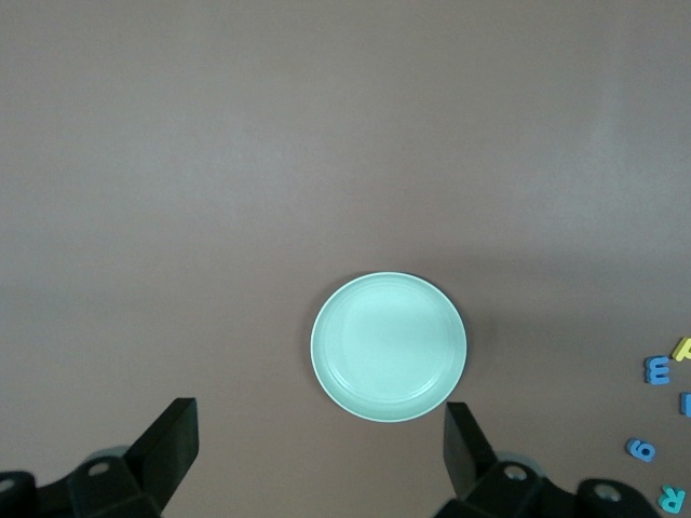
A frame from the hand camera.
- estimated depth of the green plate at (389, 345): 557 mm
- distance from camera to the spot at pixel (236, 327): 565 mm
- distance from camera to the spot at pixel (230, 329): 565 mm
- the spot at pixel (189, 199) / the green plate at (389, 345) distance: 326 mm
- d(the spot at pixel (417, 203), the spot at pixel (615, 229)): 257 mm
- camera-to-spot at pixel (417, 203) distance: 536 mm
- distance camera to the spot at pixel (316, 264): 551 mm
